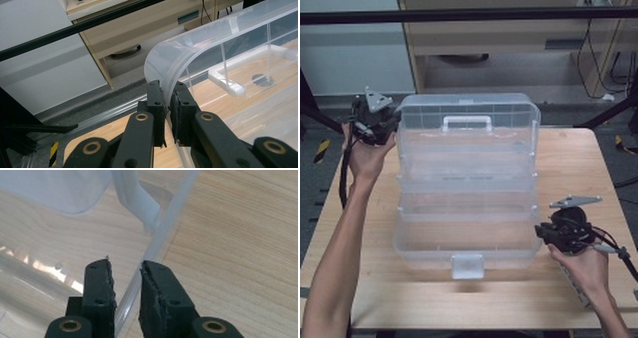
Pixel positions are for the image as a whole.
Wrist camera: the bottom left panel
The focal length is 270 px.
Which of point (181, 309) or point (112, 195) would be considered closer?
point (181, 309)

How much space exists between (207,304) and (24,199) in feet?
0.623

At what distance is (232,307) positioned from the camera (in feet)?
0.700

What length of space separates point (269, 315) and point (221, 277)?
42 millimetres

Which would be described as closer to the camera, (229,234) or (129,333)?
(129,333)

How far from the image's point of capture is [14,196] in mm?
250

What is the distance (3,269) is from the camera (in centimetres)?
21.6

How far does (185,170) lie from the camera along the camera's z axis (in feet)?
0.894

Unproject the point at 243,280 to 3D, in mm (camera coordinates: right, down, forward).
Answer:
(70, 21, 223)

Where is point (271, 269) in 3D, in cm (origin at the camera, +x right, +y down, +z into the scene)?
(9.2, 1.2, 22.9)

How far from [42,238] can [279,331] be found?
0.198 metres

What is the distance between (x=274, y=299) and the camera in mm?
218

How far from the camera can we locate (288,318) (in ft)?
0.696

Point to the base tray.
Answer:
(162, 240)

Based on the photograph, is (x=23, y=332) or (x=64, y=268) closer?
(x=23, y=332)

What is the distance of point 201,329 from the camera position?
7.3cm

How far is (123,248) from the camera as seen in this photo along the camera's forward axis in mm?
231

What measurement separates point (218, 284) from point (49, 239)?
5.67 inches
